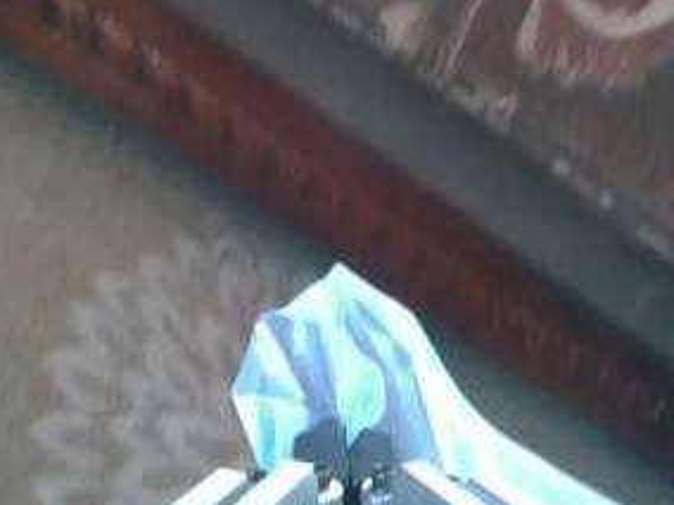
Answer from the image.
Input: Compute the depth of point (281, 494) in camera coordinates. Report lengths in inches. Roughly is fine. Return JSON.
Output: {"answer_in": 6}
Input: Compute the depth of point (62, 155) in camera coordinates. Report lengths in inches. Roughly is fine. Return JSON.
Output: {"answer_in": 27}
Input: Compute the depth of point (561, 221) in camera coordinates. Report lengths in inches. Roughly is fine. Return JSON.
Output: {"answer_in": 28}
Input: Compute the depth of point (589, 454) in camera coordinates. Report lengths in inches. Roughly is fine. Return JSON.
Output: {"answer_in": 36}
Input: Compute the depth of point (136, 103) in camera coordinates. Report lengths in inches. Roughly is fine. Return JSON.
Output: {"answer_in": 25}
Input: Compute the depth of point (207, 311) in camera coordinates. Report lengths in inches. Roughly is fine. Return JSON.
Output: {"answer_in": 28}
